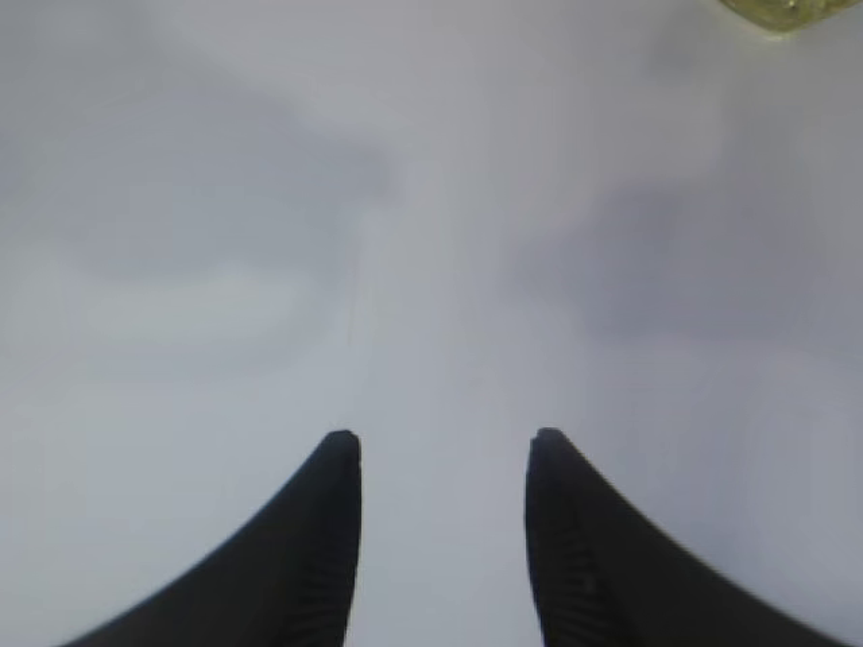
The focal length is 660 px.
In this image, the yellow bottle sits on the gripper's right.
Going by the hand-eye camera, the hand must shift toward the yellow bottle up.
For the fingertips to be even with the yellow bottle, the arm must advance 0.197 m.
